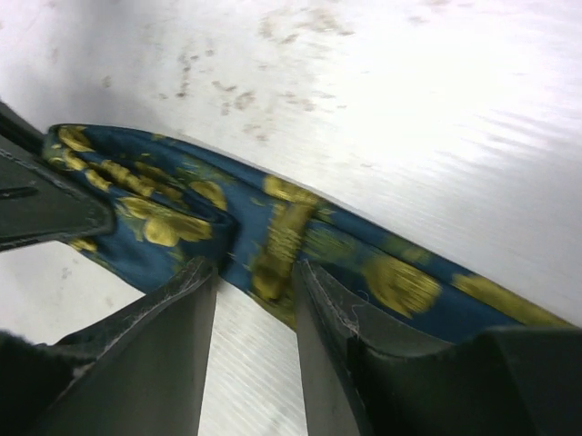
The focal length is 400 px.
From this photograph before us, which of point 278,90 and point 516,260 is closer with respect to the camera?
point 516,260

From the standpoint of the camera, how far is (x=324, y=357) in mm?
85

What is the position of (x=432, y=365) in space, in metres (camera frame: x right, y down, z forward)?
(0.015, 0.015, 0.042)

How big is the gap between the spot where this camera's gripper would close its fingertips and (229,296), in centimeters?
4.9

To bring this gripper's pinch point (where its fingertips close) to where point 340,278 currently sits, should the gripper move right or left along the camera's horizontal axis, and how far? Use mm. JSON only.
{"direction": "right", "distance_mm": 33}

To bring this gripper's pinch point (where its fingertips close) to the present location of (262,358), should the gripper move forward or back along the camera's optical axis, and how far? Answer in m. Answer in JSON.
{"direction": "forward", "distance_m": 0.035}

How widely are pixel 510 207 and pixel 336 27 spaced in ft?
0.302

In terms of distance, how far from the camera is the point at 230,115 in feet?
0.598

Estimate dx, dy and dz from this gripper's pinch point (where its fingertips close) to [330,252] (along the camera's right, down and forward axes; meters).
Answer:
(0.029, -0.005, 0.004)

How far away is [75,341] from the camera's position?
0.223 ft

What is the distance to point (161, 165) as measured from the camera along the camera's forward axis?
18.9 centimetres

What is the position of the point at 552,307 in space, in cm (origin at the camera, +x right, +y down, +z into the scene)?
(8.2, 2.8, 12.9)

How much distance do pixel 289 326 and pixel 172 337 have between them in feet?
0.319

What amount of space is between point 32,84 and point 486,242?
293 millimetres

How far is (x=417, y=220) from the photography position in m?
0.147

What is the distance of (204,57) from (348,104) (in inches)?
3.11

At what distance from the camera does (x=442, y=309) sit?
135 mm

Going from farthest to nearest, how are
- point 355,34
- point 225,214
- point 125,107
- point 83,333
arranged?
1. point 125,107
2. point 225,214
3. point 355,34
4. point 83,333

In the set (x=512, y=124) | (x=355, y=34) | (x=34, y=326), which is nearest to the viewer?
(x=512, y=124)

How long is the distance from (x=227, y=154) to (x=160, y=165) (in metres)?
0.035

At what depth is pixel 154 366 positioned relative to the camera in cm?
6.6

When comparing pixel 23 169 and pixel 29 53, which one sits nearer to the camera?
pixel 23 169

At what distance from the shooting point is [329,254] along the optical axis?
0.153 m

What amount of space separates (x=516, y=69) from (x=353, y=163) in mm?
60

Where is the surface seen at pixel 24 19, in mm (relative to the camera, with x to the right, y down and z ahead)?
(-187, -139, 259)

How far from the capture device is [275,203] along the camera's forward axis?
16.5 centimetres
